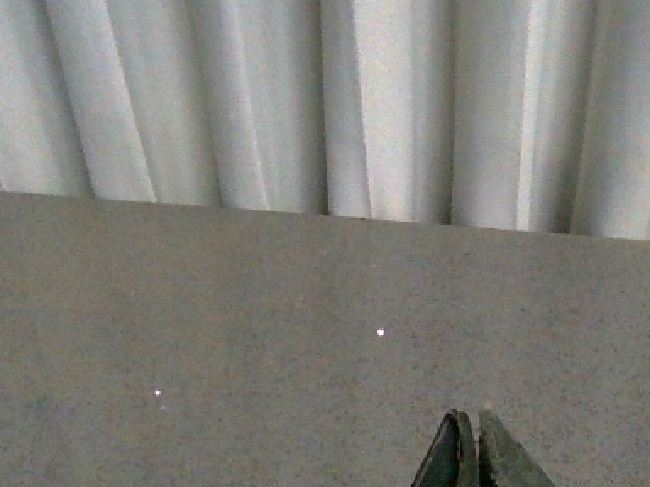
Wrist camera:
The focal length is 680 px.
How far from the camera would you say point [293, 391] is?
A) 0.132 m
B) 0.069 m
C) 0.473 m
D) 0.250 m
C

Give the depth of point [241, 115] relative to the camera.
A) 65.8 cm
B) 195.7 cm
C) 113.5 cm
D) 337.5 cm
A

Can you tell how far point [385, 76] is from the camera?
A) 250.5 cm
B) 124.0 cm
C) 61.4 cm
C

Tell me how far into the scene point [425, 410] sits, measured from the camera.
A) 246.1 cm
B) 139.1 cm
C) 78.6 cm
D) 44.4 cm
D

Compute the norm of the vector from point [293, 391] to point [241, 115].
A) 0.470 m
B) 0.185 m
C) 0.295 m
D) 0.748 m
C

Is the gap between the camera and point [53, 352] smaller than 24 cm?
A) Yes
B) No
B

